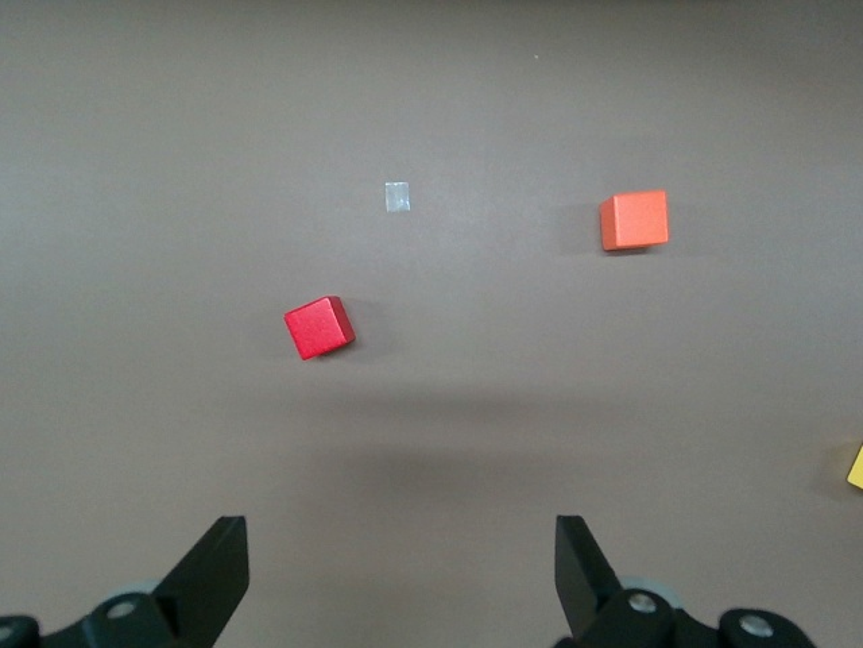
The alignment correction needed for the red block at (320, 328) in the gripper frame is 10.2cm to the left and 3.3cm up.
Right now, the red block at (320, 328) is 36.3cm from the gripper tips.
